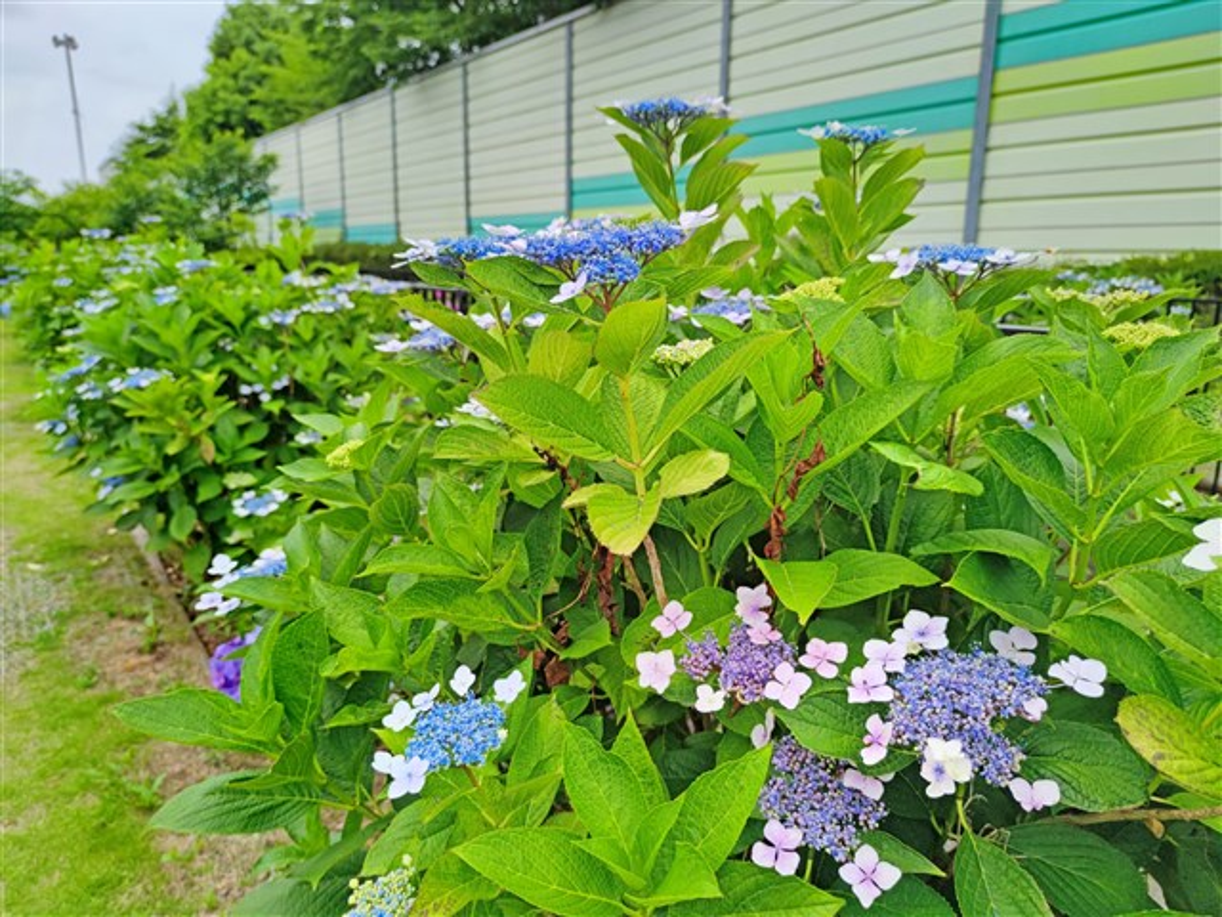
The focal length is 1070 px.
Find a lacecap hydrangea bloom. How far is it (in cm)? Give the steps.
Location: (566, 249)
Endpoints: (398, 256), (692, 230)
Apparent size = sqrt((692 - 398)^2 + (256 - 230)^2) = 295 px
True size: about 19.7 cm
Distance from the camera = focal length * true size / apparent size = 1070 * 19.7 / 295 = 71.5 cm
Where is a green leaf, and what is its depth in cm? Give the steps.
Location: (203, 721)
Endpoints: (115, 707), (275, 730)
Apparent size = sqrt((275 - 115)^2 + (730 - 707)^2) = 162 px
True size: about 10.8 cm
Distance from the camera = focal length * true size / apparent size = 1070 * 10.8 / 162 = 71.3 cm
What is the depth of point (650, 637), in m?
0.707
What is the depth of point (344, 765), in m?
0.741
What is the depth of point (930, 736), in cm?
61.3
